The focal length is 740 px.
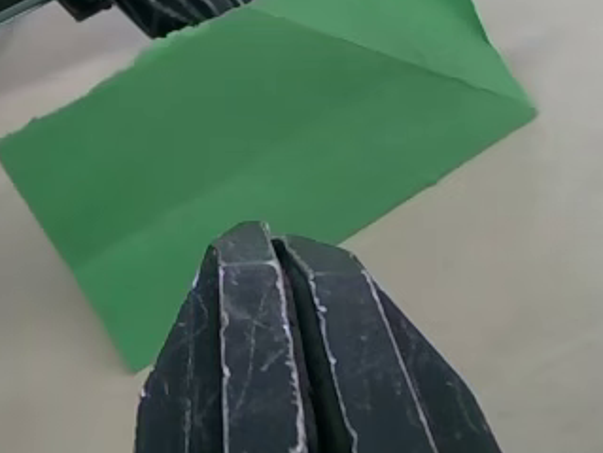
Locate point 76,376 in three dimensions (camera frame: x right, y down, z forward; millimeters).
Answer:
(-63, 42, 205)

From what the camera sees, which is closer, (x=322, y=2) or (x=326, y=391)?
(x=326, y=391)

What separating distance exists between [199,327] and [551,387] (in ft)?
0.424

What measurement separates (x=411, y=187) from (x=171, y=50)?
8.1cm

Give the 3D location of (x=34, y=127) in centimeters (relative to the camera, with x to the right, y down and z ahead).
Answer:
(-6.6, -2.4, 17.6)

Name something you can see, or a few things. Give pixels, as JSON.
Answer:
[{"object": "paper", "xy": [282, 121]}]

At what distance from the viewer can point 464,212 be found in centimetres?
21.7

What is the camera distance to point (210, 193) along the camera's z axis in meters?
0.204

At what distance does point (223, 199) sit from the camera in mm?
205

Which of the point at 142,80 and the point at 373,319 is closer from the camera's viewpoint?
the point at 373,319

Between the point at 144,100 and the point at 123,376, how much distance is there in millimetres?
76

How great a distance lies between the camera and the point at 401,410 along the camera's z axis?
65 millimetres

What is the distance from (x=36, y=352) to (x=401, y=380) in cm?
17.0

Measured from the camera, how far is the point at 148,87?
0.628 ft

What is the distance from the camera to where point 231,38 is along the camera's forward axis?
201 mm

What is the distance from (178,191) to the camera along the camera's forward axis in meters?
0.200

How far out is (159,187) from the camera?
19.6 cm

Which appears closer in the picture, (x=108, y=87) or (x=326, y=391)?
(x=326, y=391)
